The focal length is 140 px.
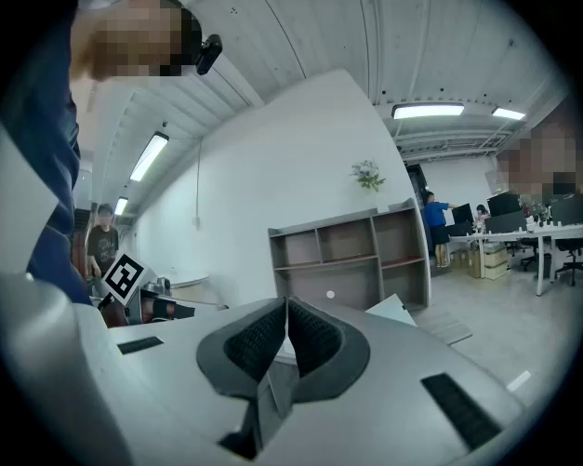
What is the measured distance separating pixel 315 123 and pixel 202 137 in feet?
5.60

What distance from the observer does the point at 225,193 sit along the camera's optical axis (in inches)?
49.90

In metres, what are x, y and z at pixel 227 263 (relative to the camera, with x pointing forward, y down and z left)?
(1.207, 0.285, 0.589)

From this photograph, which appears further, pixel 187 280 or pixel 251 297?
pixel 251 297

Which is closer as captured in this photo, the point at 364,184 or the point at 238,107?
the point at 364,184

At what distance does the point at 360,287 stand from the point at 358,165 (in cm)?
72.5

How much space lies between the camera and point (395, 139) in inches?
72.62

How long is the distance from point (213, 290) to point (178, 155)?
87.79 inches

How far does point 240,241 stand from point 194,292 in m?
0.55

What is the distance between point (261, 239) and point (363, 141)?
1043mm

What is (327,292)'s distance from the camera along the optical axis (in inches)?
34.15

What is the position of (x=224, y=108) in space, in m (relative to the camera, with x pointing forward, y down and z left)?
(1.289, -1.555, 0.832)

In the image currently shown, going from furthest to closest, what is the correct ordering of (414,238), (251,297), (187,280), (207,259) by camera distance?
(207,259) → (251,297) → (187,280) → (414,238)

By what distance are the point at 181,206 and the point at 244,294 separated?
147.7 centimetres

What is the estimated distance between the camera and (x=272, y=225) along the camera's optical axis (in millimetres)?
1047

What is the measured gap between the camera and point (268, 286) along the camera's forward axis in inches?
40.91

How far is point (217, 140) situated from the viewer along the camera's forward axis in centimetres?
142.3

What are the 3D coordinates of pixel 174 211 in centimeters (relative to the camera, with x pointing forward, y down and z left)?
(168.2, -30.7, 171.7)

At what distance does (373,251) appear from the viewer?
766 mm

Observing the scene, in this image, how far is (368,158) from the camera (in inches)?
31.71

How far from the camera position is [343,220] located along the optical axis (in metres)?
0.74

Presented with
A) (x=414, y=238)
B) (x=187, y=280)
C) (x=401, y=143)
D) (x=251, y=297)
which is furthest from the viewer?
(x=401, y=143)
